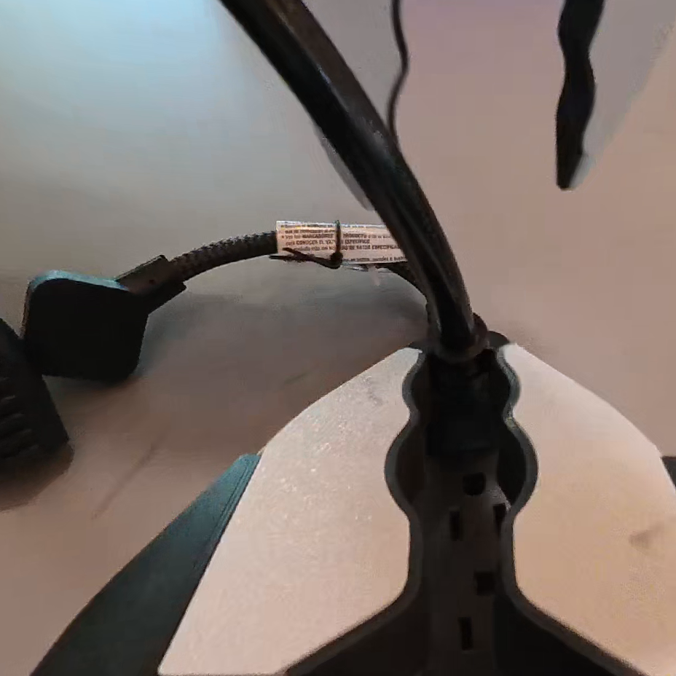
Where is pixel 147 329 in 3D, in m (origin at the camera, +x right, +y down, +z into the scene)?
(-0.069, -0.001, 0.248)

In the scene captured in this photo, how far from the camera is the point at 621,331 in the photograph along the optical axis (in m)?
0.22

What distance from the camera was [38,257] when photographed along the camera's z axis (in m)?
0.28

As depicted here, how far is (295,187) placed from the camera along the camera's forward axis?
0.958 ft

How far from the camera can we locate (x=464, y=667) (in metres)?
0.14

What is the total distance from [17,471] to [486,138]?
0.25 m

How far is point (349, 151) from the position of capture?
91 millimetres

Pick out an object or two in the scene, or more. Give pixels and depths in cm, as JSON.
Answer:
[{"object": "power strip", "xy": [462, 564], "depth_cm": 15.4}]

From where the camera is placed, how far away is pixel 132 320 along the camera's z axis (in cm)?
22.1

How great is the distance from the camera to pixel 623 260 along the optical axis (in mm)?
243

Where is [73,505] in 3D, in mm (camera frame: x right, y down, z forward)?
(-80, 55, 205)

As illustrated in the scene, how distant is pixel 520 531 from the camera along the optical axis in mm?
75
